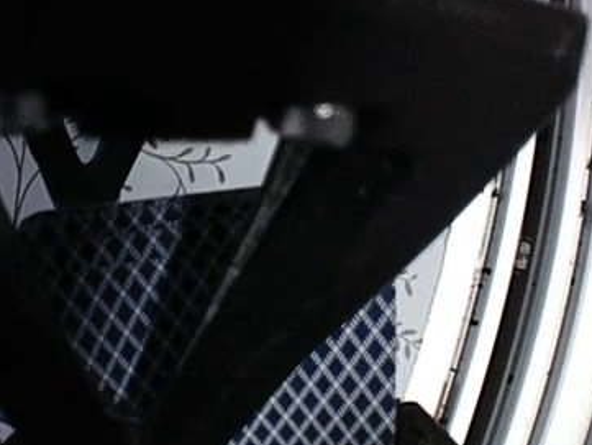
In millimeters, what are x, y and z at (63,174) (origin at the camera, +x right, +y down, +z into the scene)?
(-64, -12, 144)

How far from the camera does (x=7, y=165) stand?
235 millimetres

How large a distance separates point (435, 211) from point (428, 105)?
12 mm

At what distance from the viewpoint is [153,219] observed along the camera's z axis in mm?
79

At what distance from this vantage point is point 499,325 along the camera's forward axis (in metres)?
0.245

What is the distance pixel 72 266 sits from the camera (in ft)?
0.255

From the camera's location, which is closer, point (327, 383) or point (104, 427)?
point (104, 427)

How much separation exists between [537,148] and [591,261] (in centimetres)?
6.2

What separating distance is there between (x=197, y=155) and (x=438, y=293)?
11.8 cm

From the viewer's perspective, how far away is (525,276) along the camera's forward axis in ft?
0.806

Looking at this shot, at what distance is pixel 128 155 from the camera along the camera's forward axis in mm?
151

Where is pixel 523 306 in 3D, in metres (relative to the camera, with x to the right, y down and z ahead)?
(0.105, 0.040, 0.243)

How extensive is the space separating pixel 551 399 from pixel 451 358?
5.0 cm

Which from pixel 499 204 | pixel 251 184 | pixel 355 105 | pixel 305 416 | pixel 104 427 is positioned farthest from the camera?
pixel 499 204

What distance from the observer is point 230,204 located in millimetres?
80

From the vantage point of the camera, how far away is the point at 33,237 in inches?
3.02

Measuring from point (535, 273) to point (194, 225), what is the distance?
8.15 inches

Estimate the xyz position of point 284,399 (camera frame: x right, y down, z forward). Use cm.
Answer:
(-0.1, 2.8, 8.5)

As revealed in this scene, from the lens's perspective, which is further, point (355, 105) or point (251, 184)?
point (251, 184)

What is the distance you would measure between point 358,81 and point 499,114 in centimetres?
1.3

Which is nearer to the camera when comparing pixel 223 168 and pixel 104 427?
pixel 104 427

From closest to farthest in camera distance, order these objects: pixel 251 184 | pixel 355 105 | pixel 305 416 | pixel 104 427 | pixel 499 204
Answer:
pixel 355 105 → pixel 104 427 → pixel 305 416 → pixel 251 184 → pixel 499 204

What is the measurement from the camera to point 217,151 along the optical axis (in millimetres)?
234
